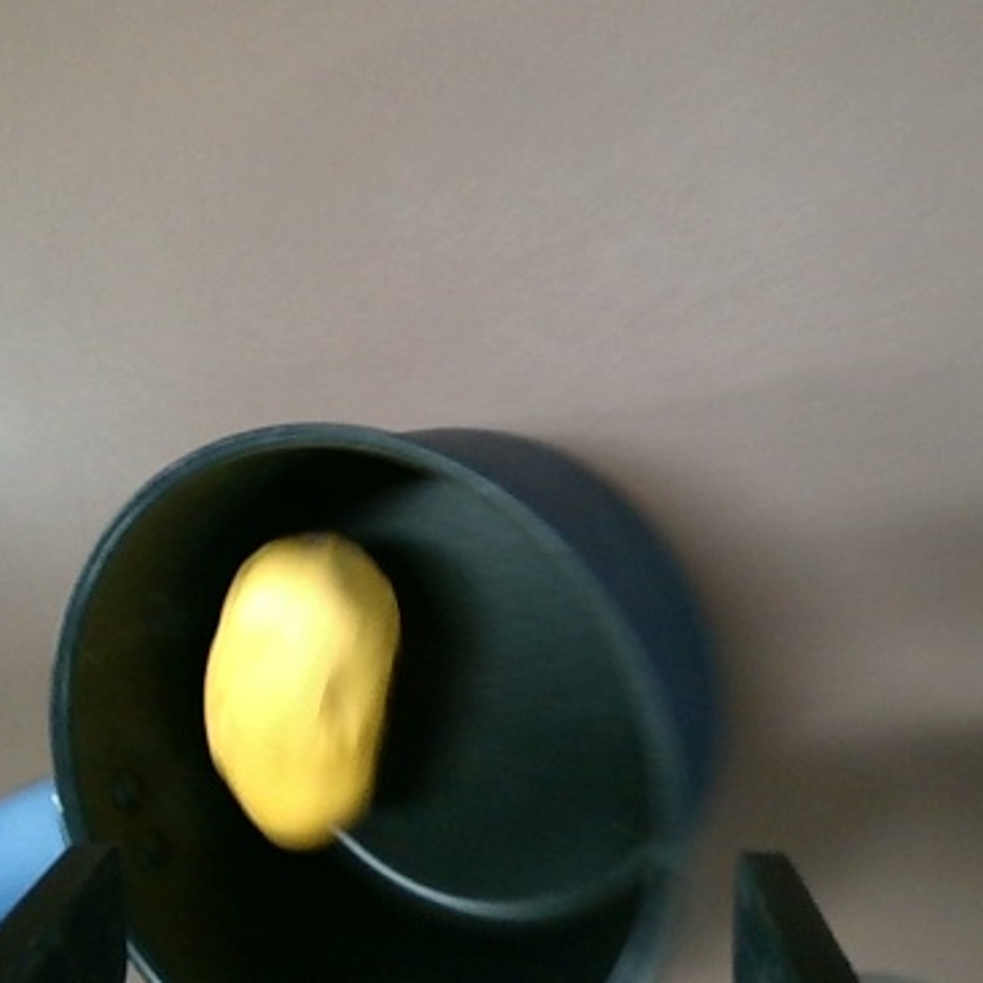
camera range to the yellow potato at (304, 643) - 0.286 metres
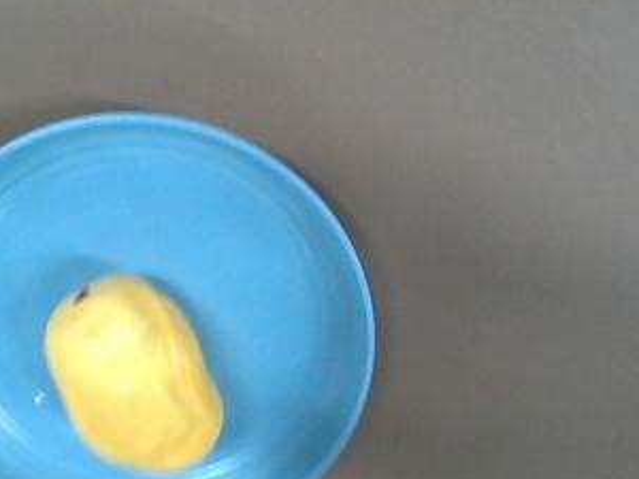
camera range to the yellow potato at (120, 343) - 0.313 metres
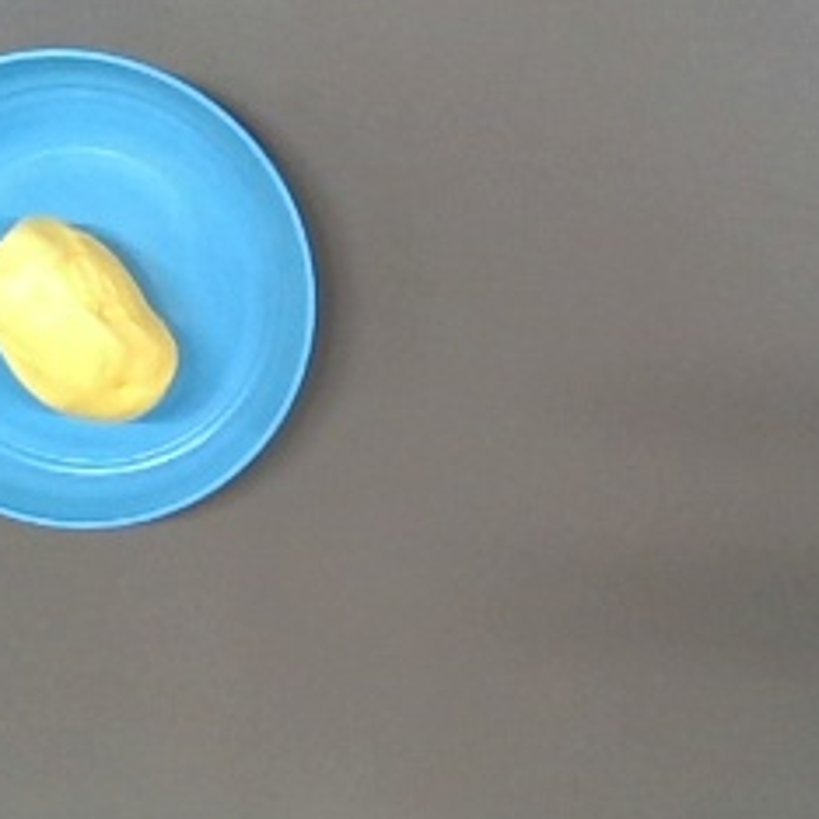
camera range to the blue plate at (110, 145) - 0.552 metres
